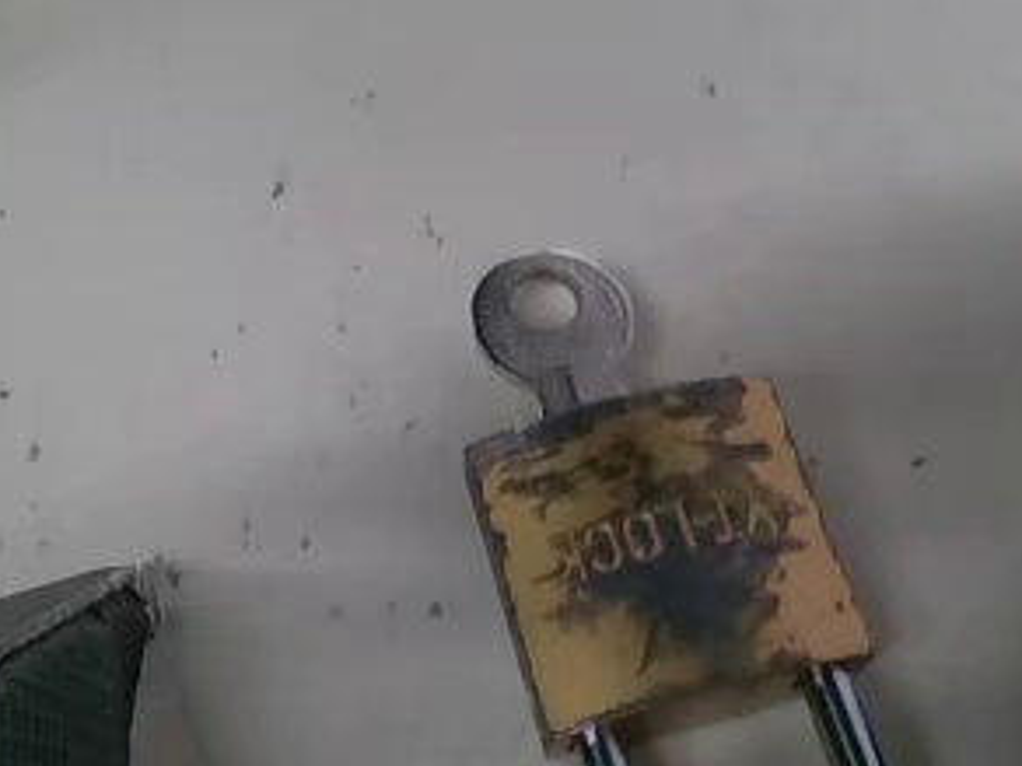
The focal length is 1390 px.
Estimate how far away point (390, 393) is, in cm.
11.1
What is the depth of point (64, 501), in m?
0.110
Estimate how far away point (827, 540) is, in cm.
9.6
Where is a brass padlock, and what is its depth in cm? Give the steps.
Pixel: (663, 554)
Opposite edges: (521, 651), (833, 559)
Span in the image = √((833 − 521)² + (651 − 559)²) = 325 px
Physical span ≈ 2.2 cm
Distance = focal length × physical span / span in the image = 1390 × 2.2 / 325 = 9.4 cm
